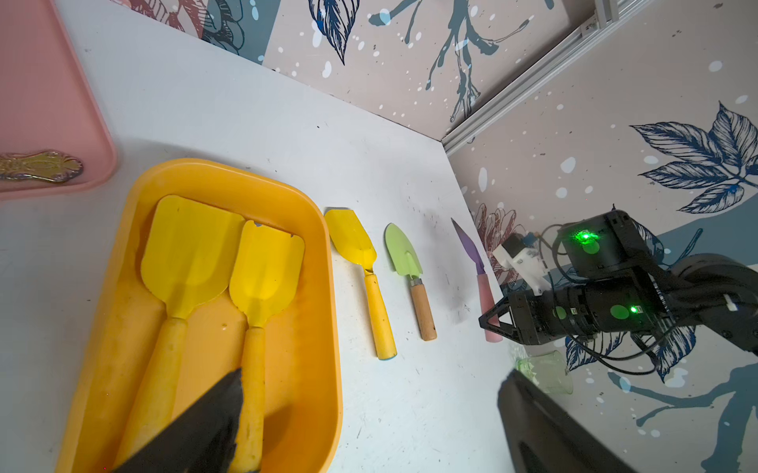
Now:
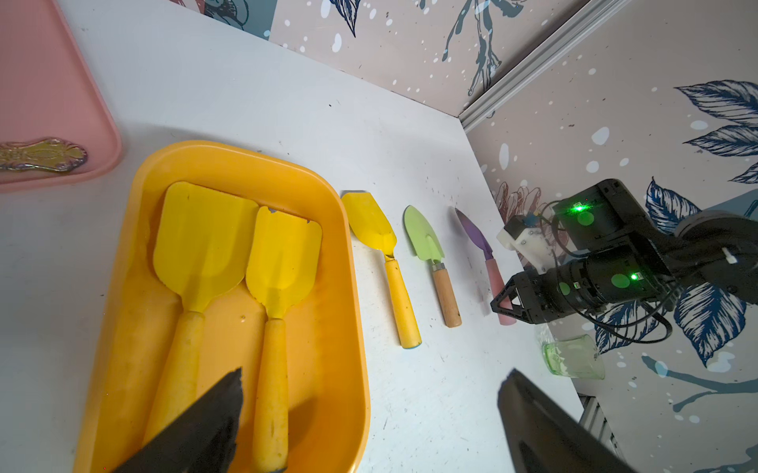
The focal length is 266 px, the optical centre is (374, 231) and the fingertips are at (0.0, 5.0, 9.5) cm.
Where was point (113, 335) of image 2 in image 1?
[102, 336]
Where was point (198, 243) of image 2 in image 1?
[185, 253]
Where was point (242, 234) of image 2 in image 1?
[228, 246]
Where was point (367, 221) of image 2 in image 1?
[349, 237]
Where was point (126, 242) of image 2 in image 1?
[117, 250]
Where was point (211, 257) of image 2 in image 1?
[196, 266]
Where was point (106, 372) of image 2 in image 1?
[93, 371]
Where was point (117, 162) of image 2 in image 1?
[110, 175]
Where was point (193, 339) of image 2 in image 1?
[176, 344]
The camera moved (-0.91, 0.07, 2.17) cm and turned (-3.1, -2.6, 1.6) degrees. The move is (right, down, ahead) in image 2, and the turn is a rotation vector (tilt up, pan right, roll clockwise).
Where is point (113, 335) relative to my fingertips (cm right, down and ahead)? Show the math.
Same point in image 1: (102, 336)
Lens distortion: small
Without the rotation = (102, 336) rotated by (3.1, 2.6, -1.6) degrees = (133, 322)
Shift in x = 133 − 113 = 20 px
Pixels from centre = 133 − 374 = -241 px
Depth = (focal length × move right − pixels from centre × move ahead) / shift = (266 × (-0.91) − (-241) × 2.17) / 20 = (-242.06 − (-522.97)) / 20 = 280.91 / 20 = 14.0 cm
Right of the camera ≈ -13.7 cm
Down from the camera ≈ 5.2 cm
From the fingertips = (right, down, depth) − fingertips = (-13.7, 5.2, 14.0) − (0.0, 5.0, 9.5) = (-13.7, 0.2, 4.5) cm
Between the fingers? no
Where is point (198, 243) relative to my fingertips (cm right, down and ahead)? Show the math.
Same point in image 1: (185, 253)
Lens distortion: small
Without the rotation = (185, 253) rotated by (3.1, 2.6, -1.6) degrees = (204, 243)
Shift in x = 204 − 198 = 6 px, too small to triangulate
Depth by eye ≈ 22.3 cm
Right of the camera = (x − centre x) × depth / focal length = (198 − 374) × 22.3 / 266 = -14.8 cm
Down from the camera = (y − centre y) × depth / focal length = (243 − 231) × 22.3 / 266 = 1.0 cm
From the fingertips = (right, down, depth) − fingertips = (-14.8, 1.0, 22.3) − (0.0, 5.0, 9.5) = (-14.8, -4.0, 12.8) cm
Between the fingers? no
